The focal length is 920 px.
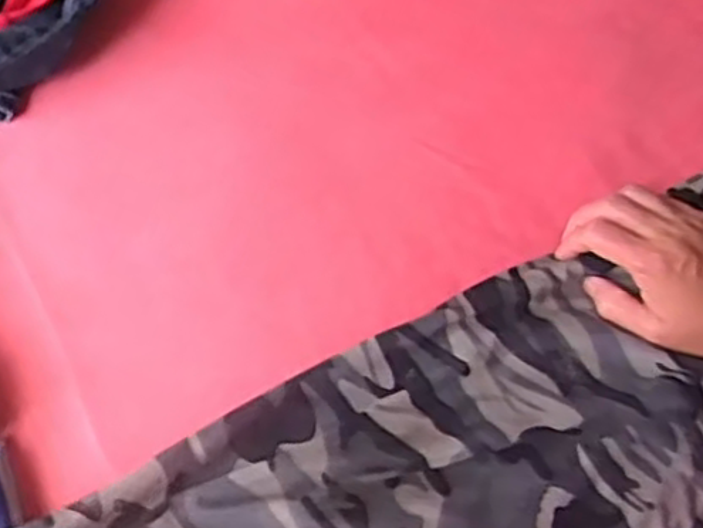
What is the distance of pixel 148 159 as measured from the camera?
26.47 inches

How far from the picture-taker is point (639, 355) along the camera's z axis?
567 mm

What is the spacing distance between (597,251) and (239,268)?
0.238 meters

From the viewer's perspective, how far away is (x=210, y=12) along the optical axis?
28.61 inches

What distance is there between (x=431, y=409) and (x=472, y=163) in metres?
0.188

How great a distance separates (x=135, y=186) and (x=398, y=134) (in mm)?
192

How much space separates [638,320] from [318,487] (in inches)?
8.85

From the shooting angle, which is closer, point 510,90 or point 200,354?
point 200,354

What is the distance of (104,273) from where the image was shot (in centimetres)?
63.2

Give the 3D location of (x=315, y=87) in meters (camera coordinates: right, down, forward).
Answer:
(-0.027, -0.133, 0.691)

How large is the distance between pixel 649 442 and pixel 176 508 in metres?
0.283

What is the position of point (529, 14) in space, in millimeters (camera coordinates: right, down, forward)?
(140, -197, 716)

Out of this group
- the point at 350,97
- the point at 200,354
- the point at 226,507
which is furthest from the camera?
the point at 350,97

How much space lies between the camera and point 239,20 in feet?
2.368

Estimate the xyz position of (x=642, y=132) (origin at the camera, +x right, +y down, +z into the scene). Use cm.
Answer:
(21.4, -9.6, 66.3)

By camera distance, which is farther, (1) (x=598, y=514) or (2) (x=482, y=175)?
(2) (x=482, y=175)

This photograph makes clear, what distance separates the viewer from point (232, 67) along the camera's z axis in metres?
0.705

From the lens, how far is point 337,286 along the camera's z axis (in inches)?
24.43

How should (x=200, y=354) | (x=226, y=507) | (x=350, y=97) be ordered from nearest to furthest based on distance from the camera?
(x=226, y=507), (x=200, y=354), (x=350, y=97)

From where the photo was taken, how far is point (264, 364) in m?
0.607

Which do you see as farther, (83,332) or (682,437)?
(83,332)

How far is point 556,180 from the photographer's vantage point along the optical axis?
646 mm

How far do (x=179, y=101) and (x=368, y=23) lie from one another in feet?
0.527
